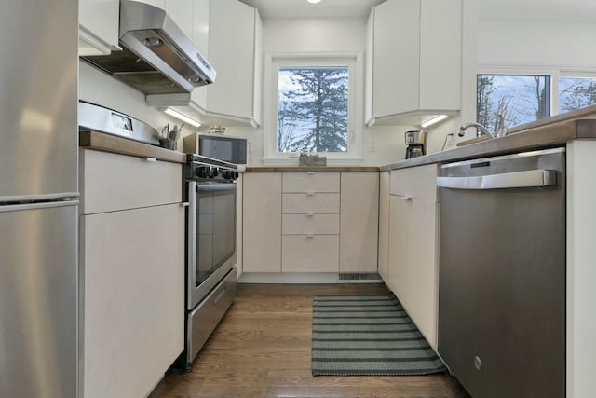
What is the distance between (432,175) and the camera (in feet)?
4.80

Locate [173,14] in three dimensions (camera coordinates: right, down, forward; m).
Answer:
(-0.69, -1.02, 1.84)

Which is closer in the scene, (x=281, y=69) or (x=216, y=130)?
(x=216, y=130)

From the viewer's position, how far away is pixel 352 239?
8.75 feet

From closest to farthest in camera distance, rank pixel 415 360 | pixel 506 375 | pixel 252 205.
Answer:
pixel 506 375 < pixel 415 360 < pixel 252 205

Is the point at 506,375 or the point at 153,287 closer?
the point at 506,375

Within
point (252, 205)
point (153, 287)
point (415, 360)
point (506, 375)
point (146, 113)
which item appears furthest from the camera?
point (252, 205)

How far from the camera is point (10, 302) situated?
61 cm

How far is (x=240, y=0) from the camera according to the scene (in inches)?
111

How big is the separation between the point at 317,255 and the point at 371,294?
504mm

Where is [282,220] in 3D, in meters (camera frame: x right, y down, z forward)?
(-0.12, 0.17, 2.66)

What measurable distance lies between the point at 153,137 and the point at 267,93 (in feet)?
4.82

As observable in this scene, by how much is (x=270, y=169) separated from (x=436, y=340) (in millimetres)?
1684

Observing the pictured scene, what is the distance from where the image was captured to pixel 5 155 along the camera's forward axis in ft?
1.95

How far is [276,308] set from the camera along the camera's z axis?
2205 millimetres

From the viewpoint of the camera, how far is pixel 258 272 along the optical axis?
2.70 m

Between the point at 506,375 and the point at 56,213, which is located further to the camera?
the point at 506,375

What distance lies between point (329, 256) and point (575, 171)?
81.5 inches

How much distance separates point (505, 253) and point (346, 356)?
96cm

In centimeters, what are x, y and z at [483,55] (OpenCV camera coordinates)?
(177, -136, 315)

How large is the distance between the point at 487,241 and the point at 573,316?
0.33 meters

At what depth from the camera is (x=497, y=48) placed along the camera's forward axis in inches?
124

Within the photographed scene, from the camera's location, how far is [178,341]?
54.4 inches
